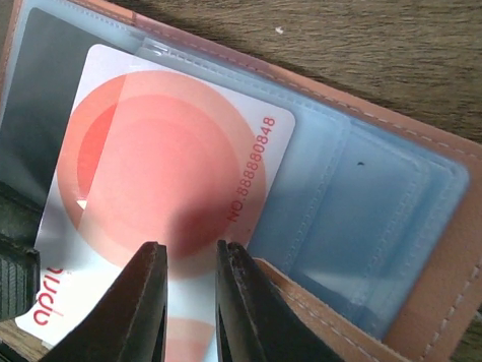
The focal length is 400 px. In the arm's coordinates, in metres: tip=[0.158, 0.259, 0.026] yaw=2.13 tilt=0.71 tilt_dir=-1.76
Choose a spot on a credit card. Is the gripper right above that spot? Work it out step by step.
Credit card: at (167, 185)
Where the gripper would land: (193, 266)
Gap right in the picture ≈ -0.006 m
Gap up in the picture ≈ 0.019 m
Picture right, in the arm's axes = (cos(yaw), sin(yaw)) = (cos(2.13), sin(2.13)) = (-0.531, 0.848)
Picture up, in the arm's axes = (-sin(yaw), cos(yaw)) = (-0.848, -0.531)
Move = gap right · picture right + gap up · picture up = -0.006 · (-0.531, 0.848) + 0.019 · (-0.848, -0.531) = (-0.013, -0.015) m
New position = tip + move = (0.158, 0.259) + (-0.013, -0.015) = (0.145, 0.244) m
Distance to move = √((-0.013)² + (-0.015)²) = 0.01985 m
Lined up (within 0.02 m)? 0.01985 < 0.02, so yes
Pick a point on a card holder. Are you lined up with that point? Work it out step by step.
Card holder: at (462, 226)
Where the gripper would land: (193, 266)
Gap right in the picture ≈ 0.054 m
Gap up in the picture ≈ 0.015 m
Picture right, in the arm's axes = (cos(yaw), sin(yaw)) = (cos(2.13), sin(2.13)) = (-0.531, 0.848)
Picture up, in the arm's axes = (-sin(yaw), cos(yaw)) = (-0.848, -0.531)
Move = gap right · picture right + gap up · picture up = 0.054 · (-0.531, 0.848) + 0.015 · (-0.848, -0.531) = (-0.041, 0.038) m
New position = tip + move = (0.158, 0.259) + (-0.041, 0.038) = (0.117, 0.297) m
Distance to move = √((-0.041)² + 0.038²) = 0.056 m
Lined up (within 0.02 m)? 0.056 ≥ 0.02, so no
